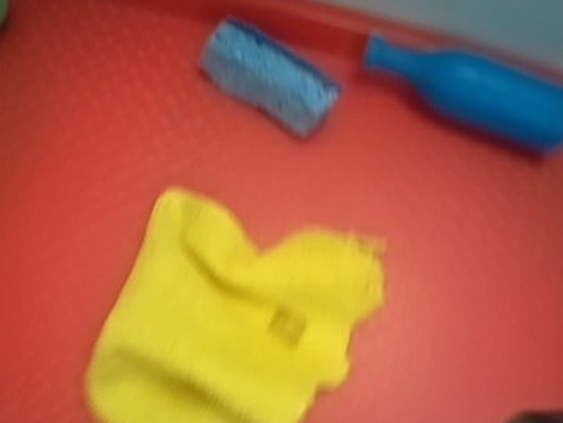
For this image, determine the depth of the spot at pixel 482,354. Measure in centimetres. Roughly is fine.
24 cm
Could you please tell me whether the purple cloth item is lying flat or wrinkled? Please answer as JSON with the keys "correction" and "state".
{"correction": "The cloth item is yellow, not purple.", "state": "wrinkled"}
What's the z-distance of the spot at pixel 233,35 from the camera, in centimetres? Roughly is fine.
27 cm
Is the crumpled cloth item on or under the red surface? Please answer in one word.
On
Is distance camera to the blue sponge @ 271,75 smaller than 60 cm? Yes or no?
yes
In this picture, how far from the camera is the spot at pixel 394,246, in centimetres? Roughly is fine.
26 cm
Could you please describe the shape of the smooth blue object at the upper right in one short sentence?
It is shaped like a bottle, with a narrow neck widening into a longer body.
